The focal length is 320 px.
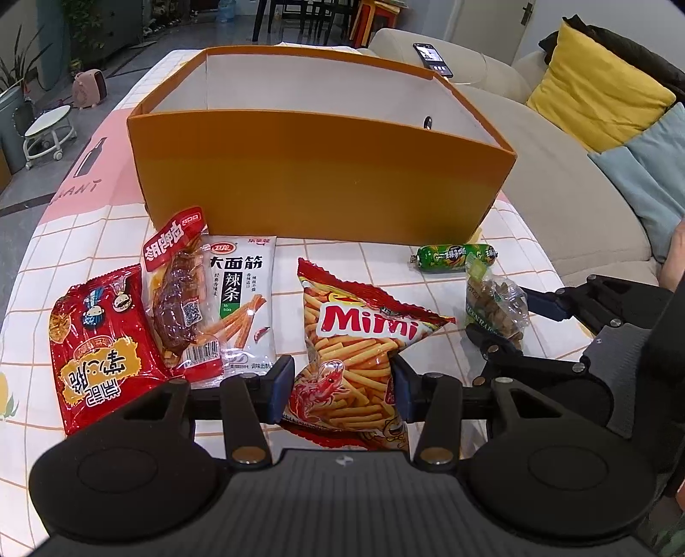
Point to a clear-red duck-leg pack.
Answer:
[180,291]

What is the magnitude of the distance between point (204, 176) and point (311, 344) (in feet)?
0.491

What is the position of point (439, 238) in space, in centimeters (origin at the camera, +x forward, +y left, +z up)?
(28.1, -8.6, 4.4)

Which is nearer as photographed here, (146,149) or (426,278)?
(146,149)

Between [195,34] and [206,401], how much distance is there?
404.4 cm

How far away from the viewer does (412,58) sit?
0.757 metres

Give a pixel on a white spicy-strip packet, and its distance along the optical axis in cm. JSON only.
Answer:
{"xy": [241, 300], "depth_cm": 21.0}

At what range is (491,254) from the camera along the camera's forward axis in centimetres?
27.4

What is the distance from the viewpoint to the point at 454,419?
7.4 centimetres

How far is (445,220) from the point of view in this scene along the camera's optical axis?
0.263 m

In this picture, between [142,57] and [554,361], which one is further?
[142,57]

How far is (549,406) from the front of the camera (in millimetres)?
73

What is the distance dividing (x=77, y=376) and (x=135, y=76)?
239.2 centimetres

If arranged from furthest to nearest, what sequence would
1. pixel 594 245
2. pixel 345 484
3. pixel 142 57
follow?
pixel 142 57
pixel 594 245
pixel 345 484

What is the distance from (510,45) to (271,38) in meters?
2.251

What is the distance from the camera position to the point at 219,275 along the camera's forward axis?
0.220 metres

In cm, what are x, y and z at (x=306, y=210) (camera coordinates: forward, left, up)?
(24.2, 3.0, 5.9)

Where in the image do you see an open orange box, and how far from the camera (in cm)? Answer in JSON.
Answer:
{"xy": [317, 180], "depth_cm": 21.9}

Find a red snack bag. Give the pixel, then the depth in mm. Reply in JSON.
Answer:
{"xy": [94, 342], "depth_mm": 153}

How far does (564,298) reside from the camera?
0.178 metres

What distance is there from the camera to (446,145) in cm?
20.1
